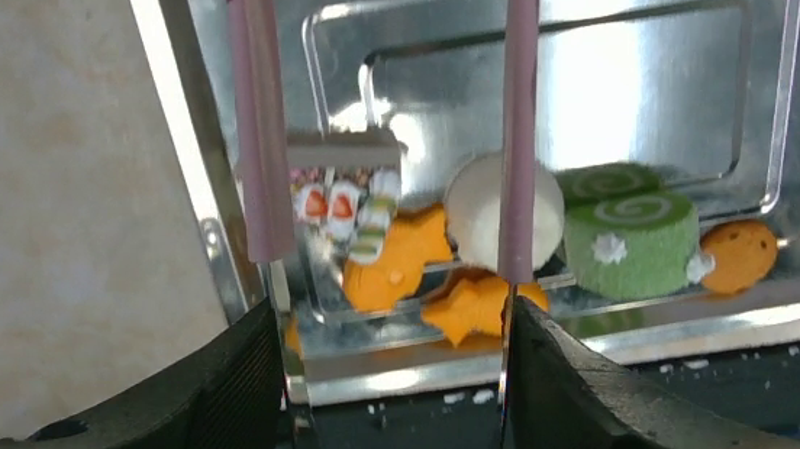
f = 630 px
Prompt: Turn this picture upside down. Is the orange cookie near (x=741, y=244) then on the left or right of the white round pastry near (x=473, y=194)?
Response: left

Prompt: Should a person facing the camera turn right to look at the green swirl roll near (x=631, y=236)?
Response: no

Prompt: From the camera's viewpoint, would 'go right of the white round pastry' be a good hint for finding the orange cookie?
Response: yes

